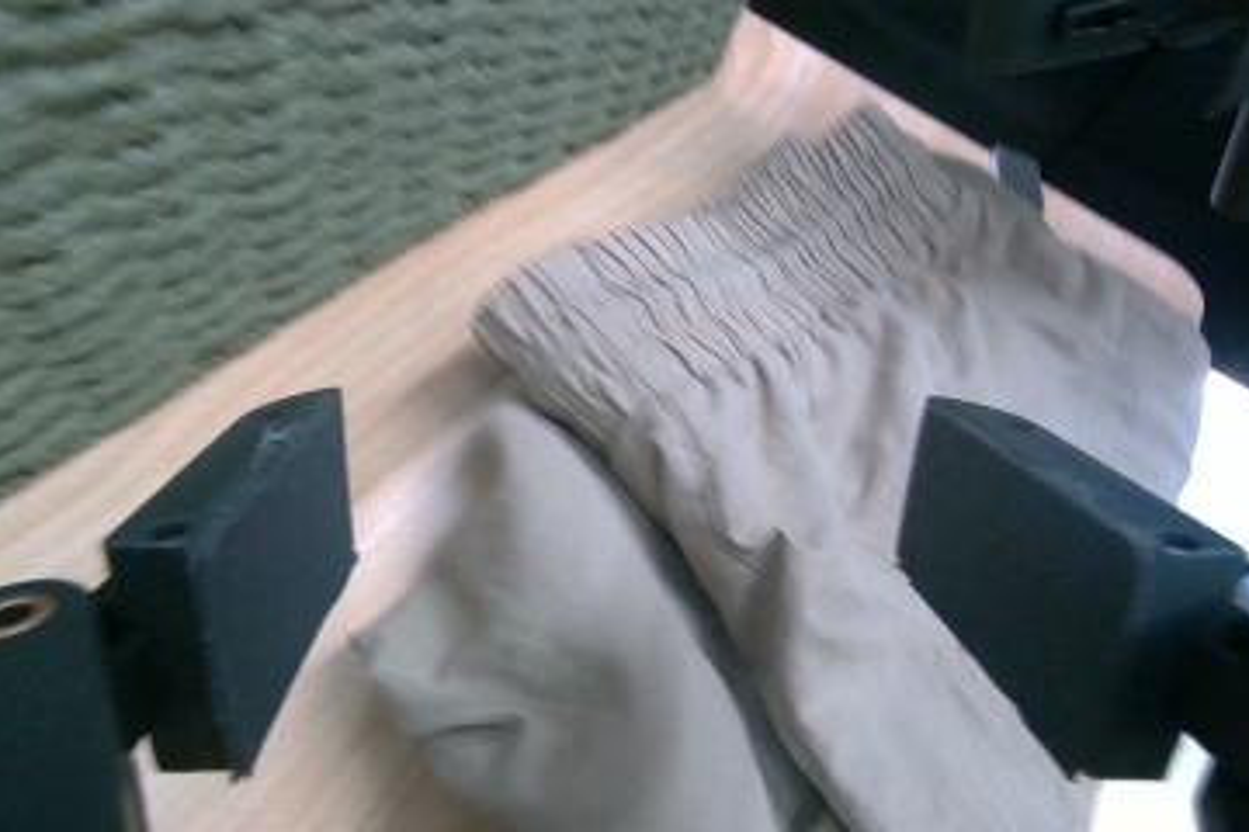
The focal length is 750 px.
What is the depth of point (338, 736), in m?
0.154
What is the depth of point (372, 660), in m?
0.140
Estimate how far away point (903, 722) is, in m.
0.142
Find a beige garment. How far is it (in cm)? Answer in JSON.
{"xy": [549, 684], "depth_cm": 13.4}
